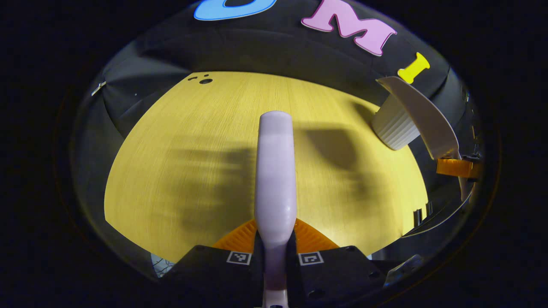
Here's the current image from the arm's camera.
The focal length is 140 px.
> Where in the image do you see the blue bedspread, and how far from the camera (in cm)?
Not in this picture.
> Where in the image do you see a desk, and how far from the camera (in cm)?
column 180, row 162, 23.0 centimeters
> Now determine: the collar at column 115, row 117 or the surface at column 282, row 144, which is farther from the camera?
Can't see any collar.
